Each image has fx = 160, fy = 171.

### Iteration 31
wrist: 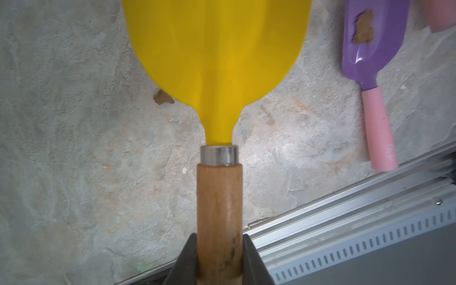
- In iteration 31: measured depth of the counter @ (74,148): 22 centimeters.

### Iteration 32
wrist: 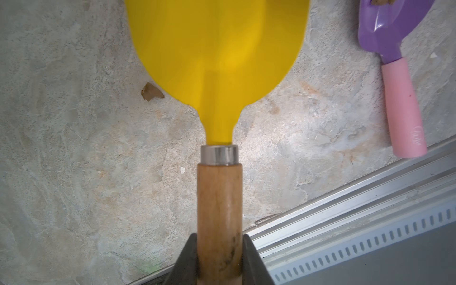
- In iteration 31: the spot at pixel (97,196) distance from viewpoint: 24 centimeters.
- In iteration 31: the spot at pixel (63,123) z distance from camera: 21 centimeters.
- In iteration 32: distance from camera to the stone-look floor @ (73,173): 21 centimeters.
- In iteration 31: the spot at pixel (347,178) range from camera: 24 centimeters.
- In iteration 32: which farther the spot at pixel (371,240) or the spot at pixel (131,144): The spot at pixel (371,240).
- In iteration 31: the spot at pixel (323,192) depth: 24 centimeters.
